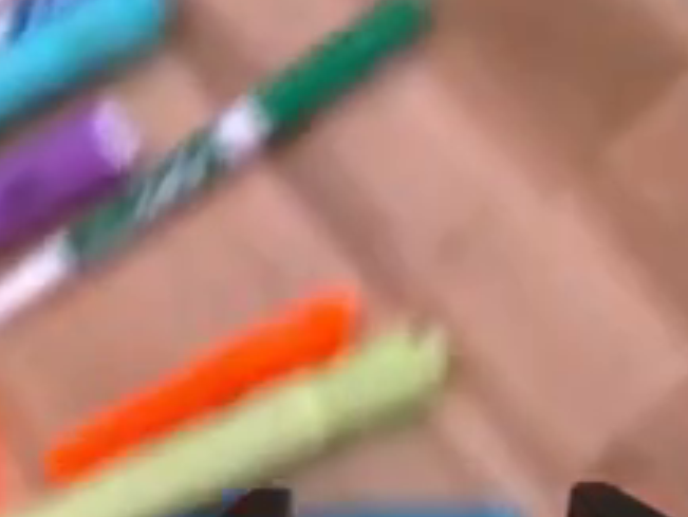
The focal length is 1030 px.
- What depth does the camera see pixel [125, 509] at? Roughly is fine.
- 23 cm
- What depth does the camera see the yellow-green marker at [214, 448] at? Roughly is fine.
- 23 cm
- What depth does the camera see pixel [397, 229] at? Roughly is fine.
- 24 cm
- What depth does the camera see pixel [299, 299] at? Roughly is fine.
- 25 cm
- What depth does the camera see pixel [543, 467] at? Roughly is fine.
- 22 cm
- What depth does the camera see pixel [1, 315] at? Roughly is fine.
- 27 cm
